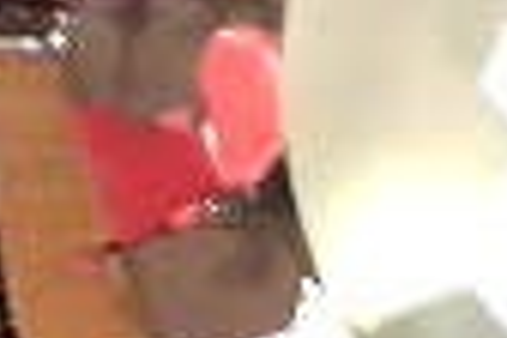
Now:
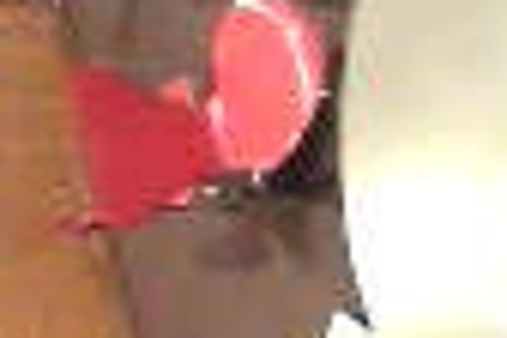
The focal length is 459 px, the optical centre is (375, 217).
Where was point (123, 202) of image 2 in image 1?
[131, 222]
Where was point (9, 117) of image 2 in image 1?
[22, 166]
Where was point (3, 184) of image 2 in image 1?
[22, 230]
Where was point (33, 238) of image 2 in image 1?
[55, 276]
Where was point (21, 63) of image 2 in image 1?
[29, 115]
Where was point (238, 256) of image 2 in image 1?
[247, 273]
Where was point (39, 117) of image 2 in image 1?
[51, 163]
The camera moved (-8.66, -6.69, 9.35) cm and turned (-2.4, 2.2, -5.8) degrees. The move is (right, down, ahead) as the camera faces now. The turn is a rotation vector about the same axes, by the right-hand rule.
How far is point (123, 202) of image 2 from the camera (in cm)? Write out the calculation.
Same point in image 1: (131, 222)
Lens distortion: too large to triangulate
Depth ≈ 94.3 cm
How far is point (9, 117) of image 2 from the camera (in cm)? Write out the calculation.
Same point in image 1: (22, 166)
Lens distortion: too large to triangulate
Depth ≈ 287.5 cm
